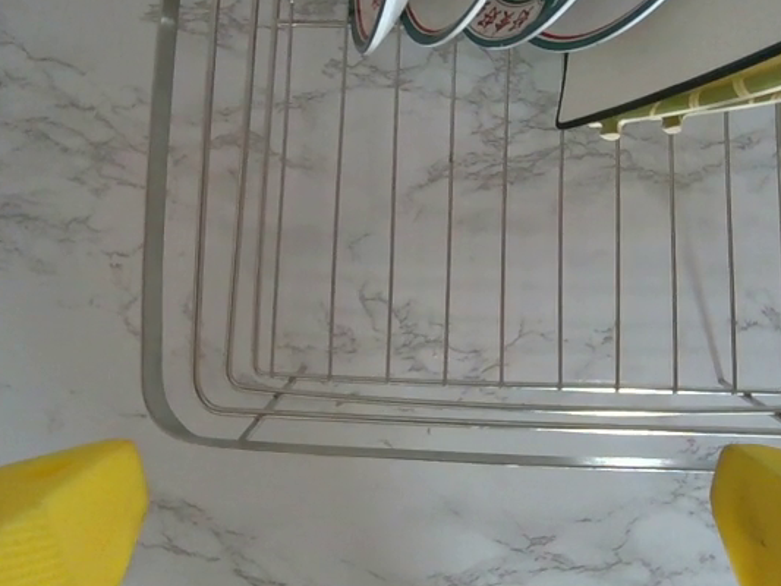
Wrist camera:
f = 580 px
(1) Hey, are your fingertips off to the left of the dish rack at 176,185? Return a boolean.
Solution: False
(2) Does a forward translation of 10 centimeters carry the gripper's fingertips past the point level with the dish rack at 176,185? Return a boolean.
Solution: False
